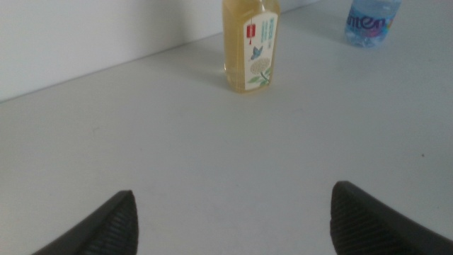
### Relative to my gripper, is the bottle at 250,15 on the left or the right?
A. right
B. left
A.

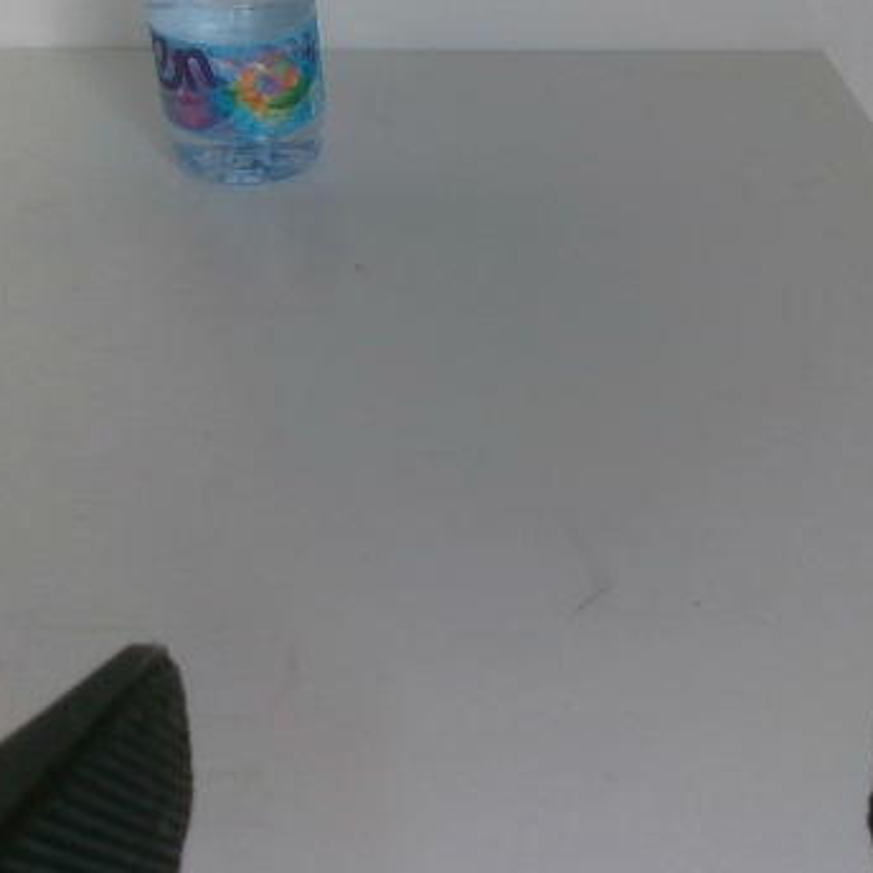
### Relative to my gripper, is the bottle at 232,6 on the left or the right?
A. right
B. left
B.

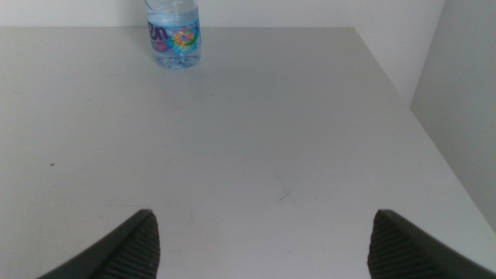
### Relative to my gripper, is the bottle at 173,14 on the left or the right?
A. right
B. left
B.

